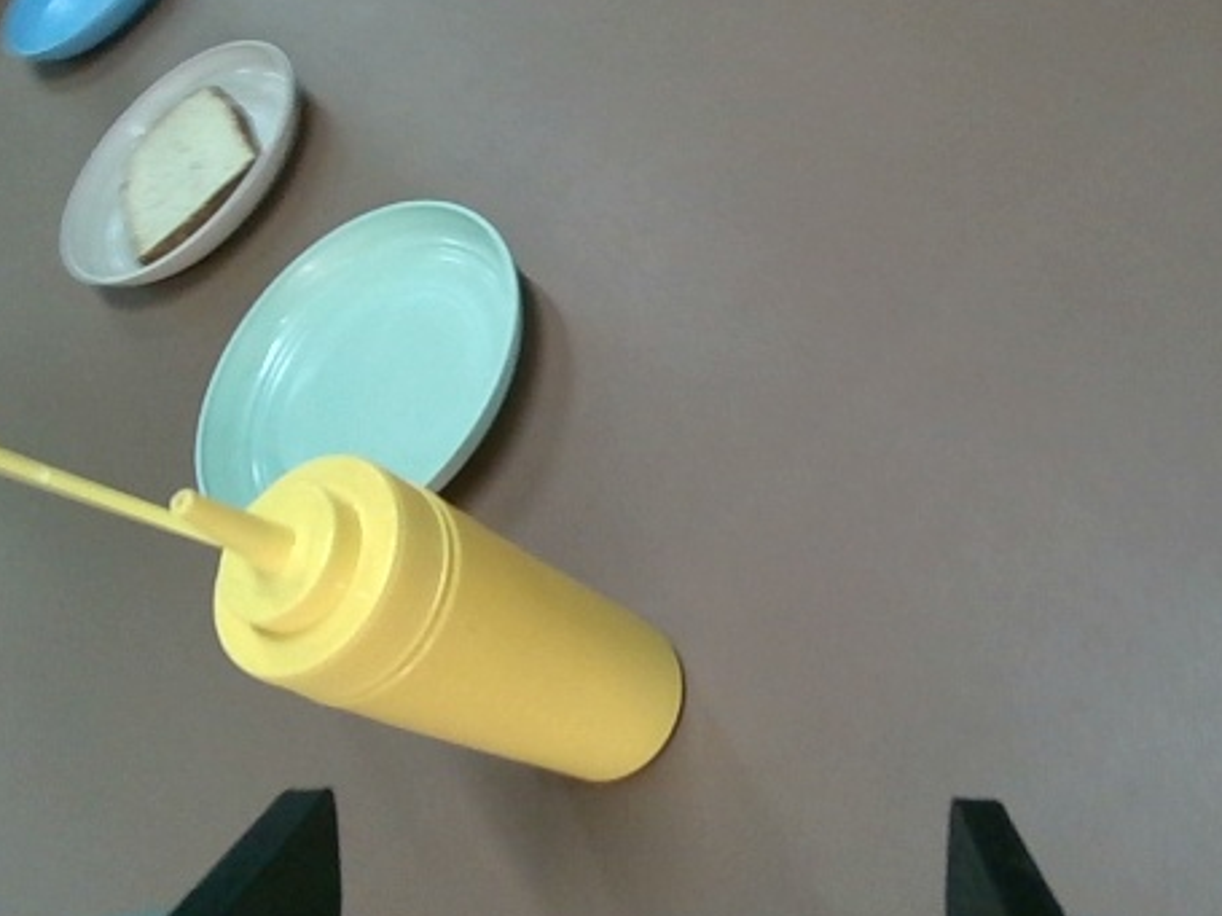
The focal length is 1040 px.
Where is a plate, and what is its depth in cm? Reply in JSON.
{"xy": [259, 76], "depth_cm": 70.8}
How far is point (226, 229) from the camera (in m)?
0.642
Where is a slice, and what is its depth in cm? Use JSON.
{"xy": [192, 157], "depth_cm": 69.2}
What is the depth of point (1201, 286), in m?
0.371
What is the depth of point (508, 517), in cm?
45.9
